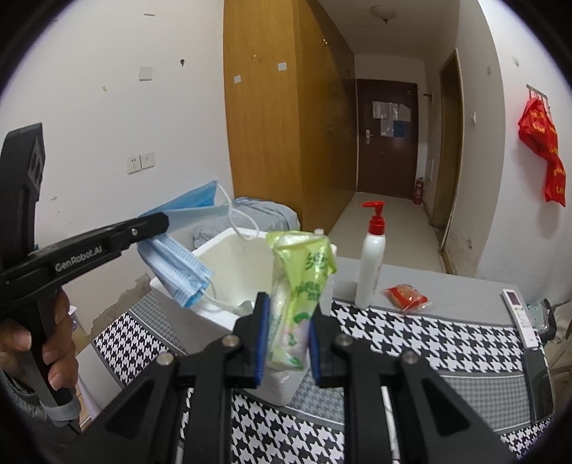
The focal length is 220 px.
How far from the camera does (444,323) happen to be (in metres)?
0.316

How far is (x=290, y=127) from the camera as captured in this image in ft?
4.164

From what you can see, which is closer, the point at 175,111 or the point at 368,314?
the point at 368,314

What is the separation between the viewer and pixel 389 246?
2044 mm

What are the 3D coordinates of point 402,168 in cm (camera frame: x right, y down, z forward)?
(193.9, -124.7, 316.4)

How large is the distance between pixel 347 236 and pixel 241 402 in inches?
85.10

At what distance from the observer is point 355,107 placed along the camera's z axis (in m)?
2.952

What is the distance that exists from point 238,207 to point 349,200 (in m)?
2.054

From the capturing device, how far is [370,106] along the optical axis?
2.904 meters

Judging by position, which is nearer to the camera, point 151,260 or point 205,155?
point 151,260

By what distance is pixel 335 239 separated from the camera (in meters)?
2.222

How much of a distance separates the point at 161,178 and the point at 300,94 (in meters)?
1.000

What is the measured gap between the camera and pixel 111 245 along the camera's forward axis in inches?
3.99

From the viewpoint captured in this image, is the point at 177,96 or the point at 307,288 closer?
the point at 307,288

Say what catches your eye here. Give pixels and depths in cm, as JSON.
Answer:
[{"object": "checked table", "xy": [411, 335], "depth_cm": 31.2}, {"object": "green tissue pack", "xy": [300, 282], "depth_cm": 10.5}]

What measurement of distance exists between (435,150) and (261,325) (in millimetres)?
3226

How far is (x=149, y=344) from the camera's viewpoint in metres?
0.317

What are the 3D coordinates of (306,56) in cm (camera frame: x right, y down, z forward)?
(13.9, -132.3, 112.5)
